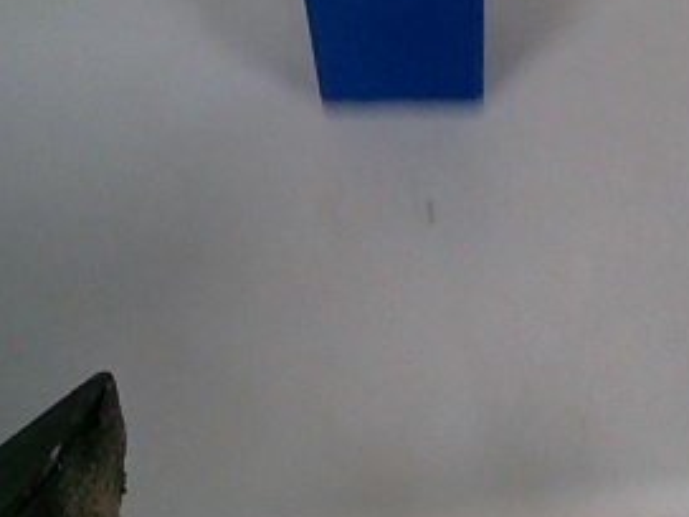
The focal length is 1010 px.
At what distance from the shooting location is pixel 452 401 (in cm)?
23.1

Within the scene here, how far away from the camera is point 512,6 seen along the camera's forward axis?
307 millimetres

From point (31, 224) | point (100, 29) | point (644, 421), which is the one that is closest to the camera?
point (644, 421)

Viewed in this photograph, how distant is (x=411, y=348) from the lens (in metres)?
0.240

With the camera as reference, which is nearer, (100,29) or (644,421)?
(644,421)

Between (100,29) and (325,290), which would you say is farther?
(100,29)

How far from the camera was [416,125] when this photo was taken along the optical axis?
0.922 feet

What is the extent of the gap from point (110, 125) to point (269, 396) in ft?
0.335

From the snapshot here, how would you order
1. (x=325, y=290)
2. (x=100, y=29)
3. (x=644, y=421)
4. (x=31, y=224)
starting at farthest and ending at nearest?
(x=100, y=29), (x=31, y=224), (x=325, y=290), (x=644, y=421)

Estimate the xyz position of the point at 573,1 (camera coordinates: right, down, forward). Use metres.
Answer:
(0.072, -0.081, 0.306)

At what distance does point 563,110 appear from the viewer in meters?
0.279

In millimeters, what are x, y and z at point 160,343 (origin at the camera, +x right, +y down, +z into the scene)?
(-43, 20, 248)

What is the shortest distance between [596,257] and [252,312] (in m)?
0.086

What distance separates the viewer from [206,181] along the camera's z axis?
0.907 ft

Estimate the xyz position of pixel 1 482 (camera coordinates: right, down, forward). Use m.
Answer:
(-0.027, 0.018, 0.086)

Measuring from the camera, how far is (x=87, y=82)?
0.999ft

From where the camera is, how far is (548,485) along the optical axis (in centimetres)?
21.7

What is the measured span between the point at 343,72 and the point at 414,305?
0.071 m

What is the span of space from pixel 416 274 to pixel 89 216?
3.49 inches

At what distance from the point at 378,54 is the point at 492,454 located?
11.0 cm

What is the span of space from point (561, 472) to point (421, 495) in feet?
0.099

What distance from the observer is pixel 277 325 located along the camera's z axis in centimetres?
24.7
